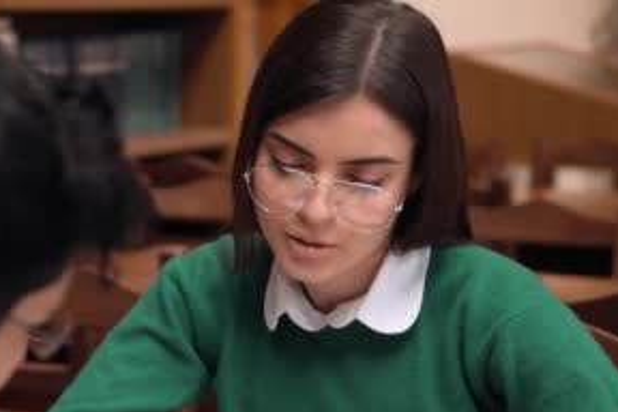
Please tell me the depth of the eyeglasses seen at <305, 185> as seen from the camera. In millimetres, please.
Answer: 2245 millimetres
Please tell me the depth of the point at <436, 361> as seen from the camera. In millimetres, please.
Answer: 2317 millimetres
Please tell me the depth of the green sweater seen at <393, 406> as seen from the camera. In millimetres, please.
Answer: 2340 millimetres
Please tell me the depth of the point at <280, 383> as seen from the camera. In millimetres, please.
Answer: 2394 millimetres
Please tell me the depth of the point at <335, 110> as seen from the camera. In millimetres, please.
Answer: 2232 millimetres
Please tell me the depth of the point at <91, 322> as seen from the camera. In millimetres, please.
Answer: 3030 millimetres
